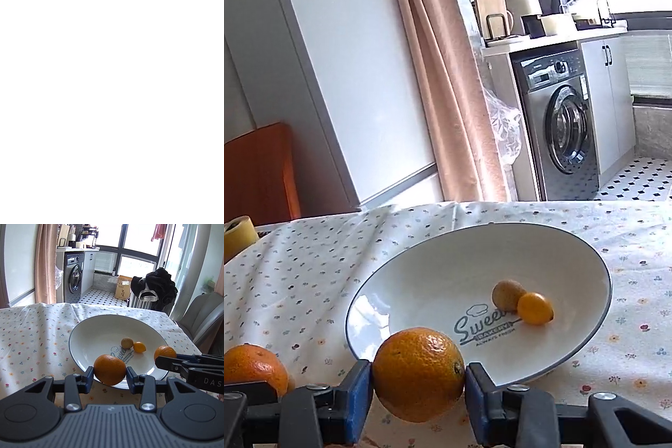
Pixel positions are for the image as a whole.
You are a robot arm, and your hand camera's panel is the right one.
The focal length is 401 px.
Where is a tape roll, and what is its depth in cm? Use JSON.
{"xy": [233, 236], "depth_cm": 61.7}
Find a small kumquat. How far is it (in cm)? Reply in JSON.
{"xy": [536, 308], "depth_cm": 29.3}
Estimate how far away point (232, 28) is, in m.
1.114
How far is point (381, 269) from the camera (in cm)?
37.1
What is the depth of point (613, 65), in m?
2.001
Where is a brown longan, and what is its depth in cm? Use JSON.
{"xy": [509, 295], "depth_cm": 31.3}
